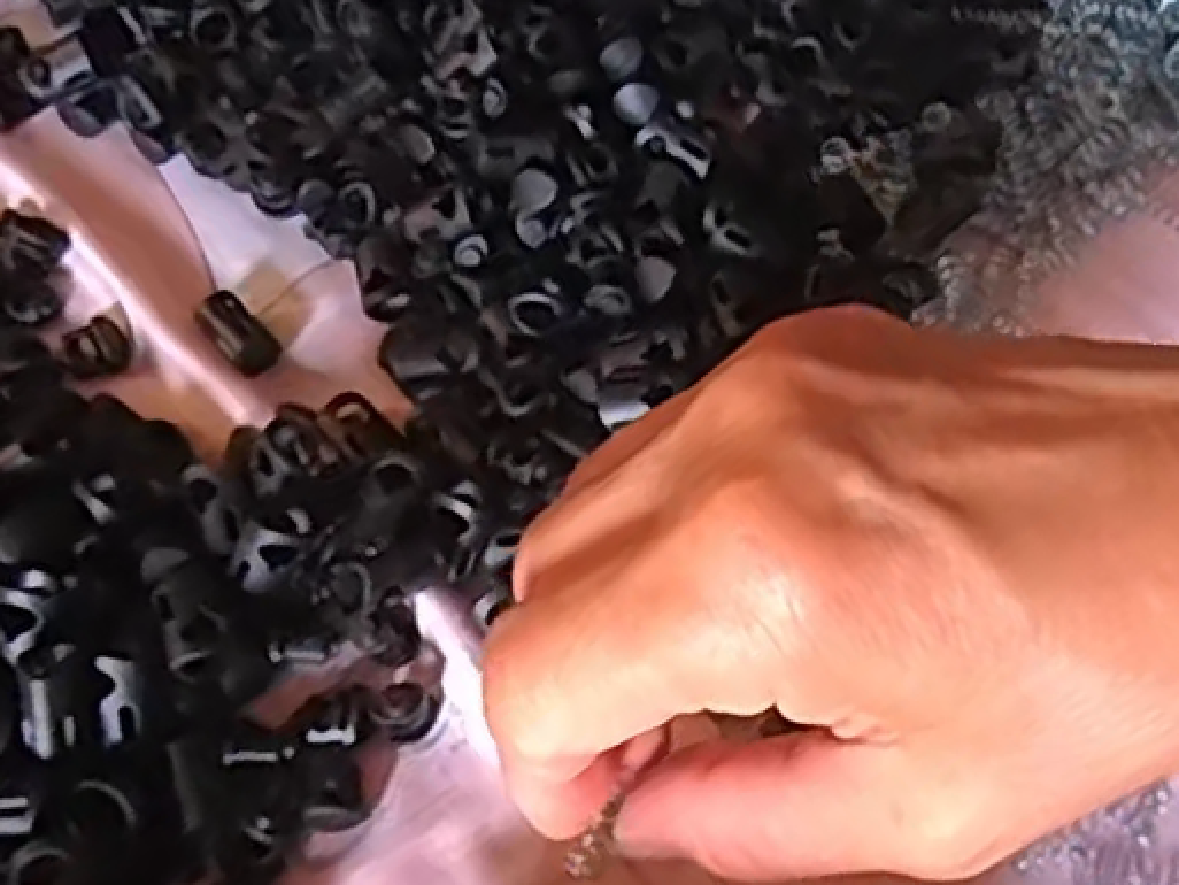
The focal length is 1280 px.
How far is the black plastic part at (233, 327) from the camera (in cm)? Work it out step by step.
Endpoints: (205, 297), (272, 368)
Physical size ≈ 2.3 cm
Apparent size = sqrt((272 - 205)^2 + (368 - 297)^2) = 98 px
Distance = focal length * physical size / apparent size = 1280 * 2.3 / 98 = 30.0 cm
